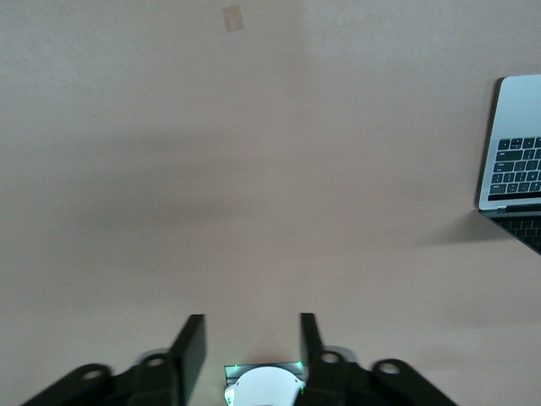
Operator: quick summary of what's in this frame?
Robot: A wrist-camera view of a plain pale surface, with part of an open laptop at the right edge, black gripper fingers at the bottom, and a white rounded object with green edges between them.
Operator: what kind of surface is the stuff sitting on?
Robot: It's a plain, smooth, light grey-beige surface.
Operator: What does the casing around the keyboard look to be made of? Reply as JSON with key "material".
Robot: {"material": "metal"}
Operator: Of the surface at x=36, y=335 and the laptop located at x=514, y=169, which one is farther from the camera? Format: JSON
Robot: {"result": "surface at x=36, y=335"}
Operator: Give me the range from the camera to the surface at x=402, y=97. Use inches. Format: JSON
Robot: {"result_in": 19.0}
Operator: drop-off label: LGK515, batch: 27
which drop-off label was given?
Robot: The drop-off label is LGK515.
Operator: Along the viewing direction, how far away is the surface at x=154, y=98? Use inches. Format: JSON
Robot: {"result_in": 18.9}
